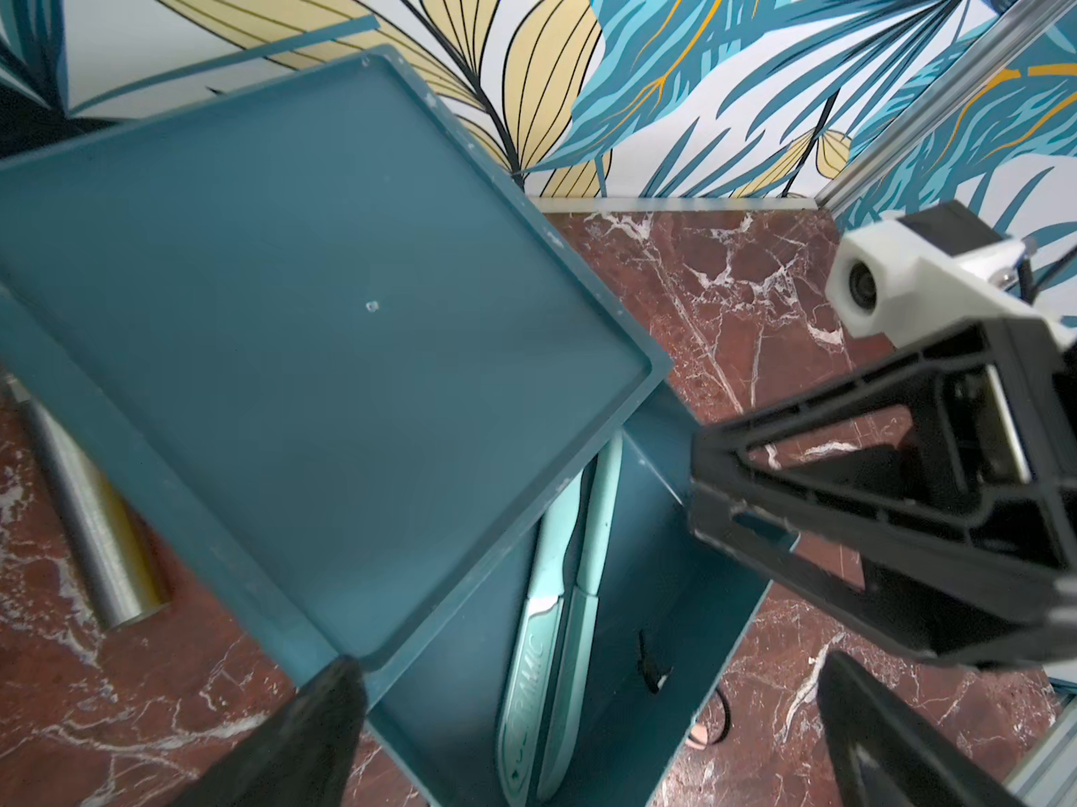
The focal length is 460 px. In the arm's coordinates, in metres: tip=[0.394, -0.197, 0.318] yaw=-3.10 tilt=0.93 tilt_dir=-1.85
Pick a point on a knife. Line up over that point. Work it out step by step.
Knife: pixel (542, 616)
Going straight down, the gripper lands at: (467, 641)
Gap right in the image ≈ 0.034 m
Gap up in the image ≈ 0.011 m
Image right, in the arm's axes = (cos(yaw), sin(yaw)) = (cos(-3.10), sin(-3.10)) = (-0.999, -0.042)
Image up, in the arm's axes = (-sin(yaw), cos(yaw)) = (0.042, -0.999)
Move = gap right × image right + gap up × image up = 0.034 × (-0.999, -0.042) + 0.011 × (0.042, -0.999) = (-0.034, -0.012) m
New position = tip + move = (0.394, -0.197) + (-0.034, -0.012) = (0.360, -0.209) m
Distance to move = √((-0.034)² + (-0.012)²) = 0.036 m
Lined up to begin with (within 0.02 m)? 0.036 ≥ 0.02, so no
